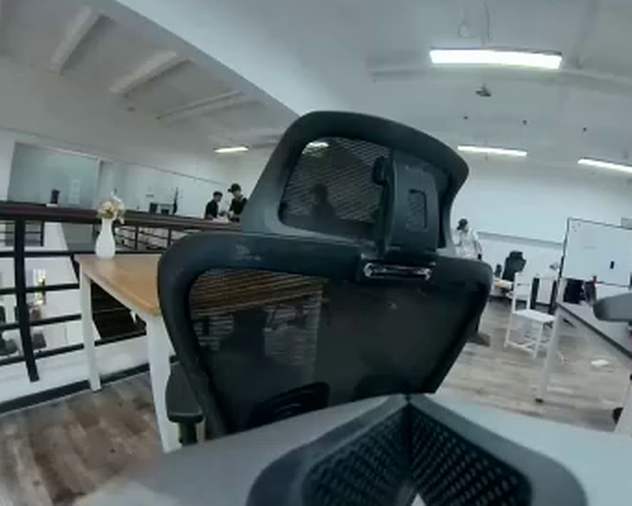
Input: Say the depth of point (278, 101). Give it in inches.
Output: 105.7
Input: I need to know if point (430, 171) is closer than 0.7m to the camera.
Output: yes
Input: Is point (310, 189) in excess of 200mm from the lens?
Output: yes
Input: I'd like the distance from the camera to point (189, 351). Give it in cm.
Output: 33.0
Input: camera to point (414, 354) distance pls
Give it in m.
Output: 0.451
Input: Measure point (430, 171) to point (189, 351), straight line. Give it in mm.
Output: 382
